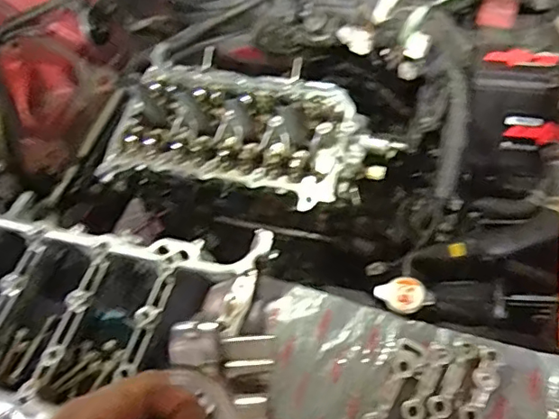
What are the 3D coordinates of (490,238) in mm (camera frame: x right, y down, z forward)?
(291, 40, 709)

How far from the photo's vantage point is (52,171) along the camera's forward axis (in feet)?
3.286

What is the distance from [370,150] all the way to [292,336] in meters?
0.366

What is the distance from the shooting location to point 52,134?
106.0 centimetres

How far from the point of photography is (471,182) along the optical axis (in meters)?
0.738

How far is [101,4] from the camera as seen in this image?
1.099 meters

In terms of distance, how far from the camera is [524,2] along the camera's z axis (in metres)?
0.673

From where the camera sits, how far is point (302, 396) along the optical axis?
55.8 cm

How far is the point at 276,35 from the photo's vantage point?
3.946 ft

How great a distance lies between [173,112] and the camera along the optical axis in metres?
0.946

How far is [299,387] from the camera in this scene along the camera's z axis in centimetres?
56.3

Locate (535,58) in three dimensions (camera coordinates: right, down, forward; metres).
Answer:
(0.316, -0.186, 0.627)

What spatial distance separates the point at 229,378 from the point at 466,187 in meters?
0.566

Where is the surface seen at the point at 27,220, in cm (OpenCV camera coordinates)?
(-30.7, 1.3, 70.9)

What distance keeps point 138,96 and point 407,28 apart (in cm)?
47.8

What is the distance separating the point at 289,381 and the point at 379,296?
0.132 metres
